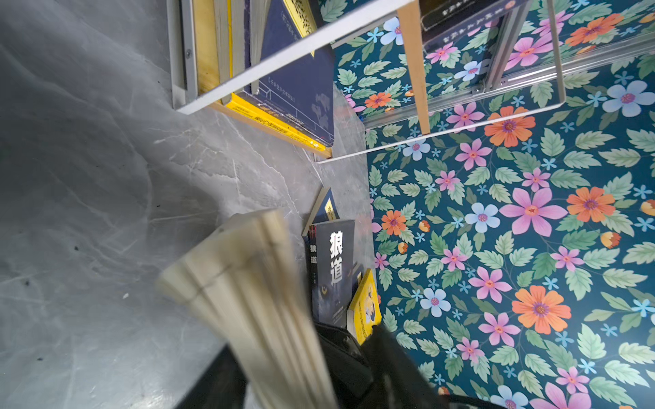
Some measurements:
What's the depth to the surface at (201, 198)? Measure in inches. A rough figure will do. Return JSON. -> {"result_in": 9}
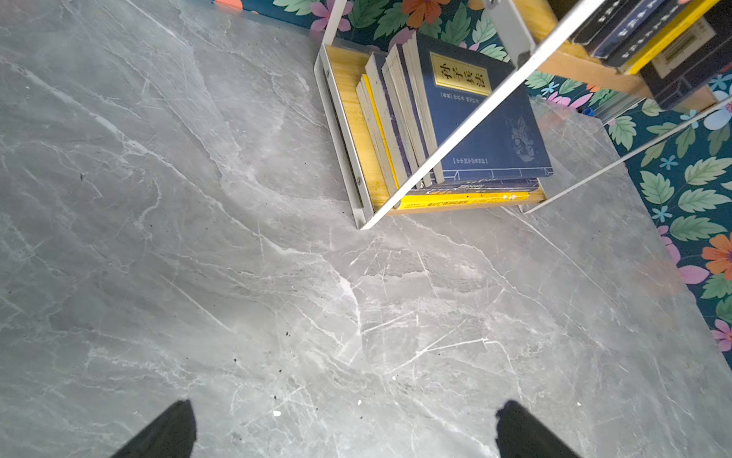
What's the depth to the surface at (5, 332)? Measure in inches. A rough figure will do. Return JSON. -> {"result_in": 7}
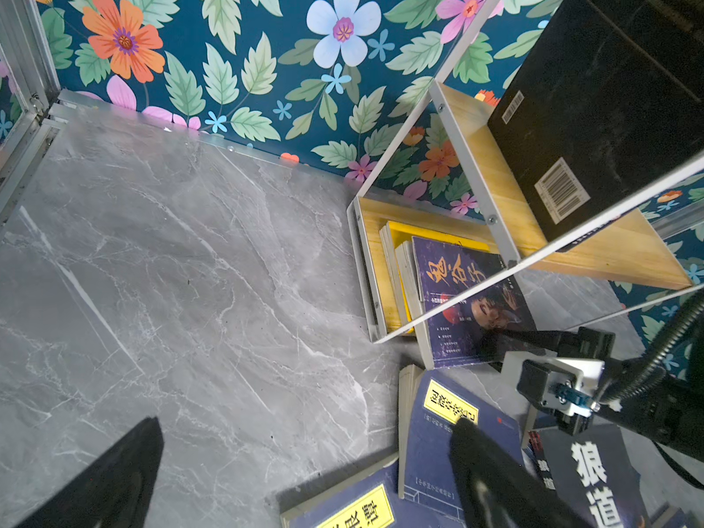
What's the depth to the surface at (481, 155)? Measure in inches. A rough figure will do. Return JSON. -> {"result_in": 11}
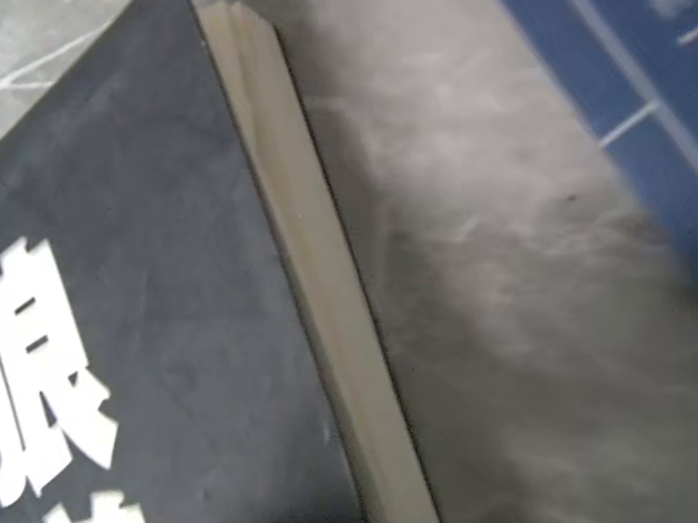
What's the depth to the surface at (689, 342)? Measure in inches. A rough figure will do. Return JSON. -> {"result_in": 3}
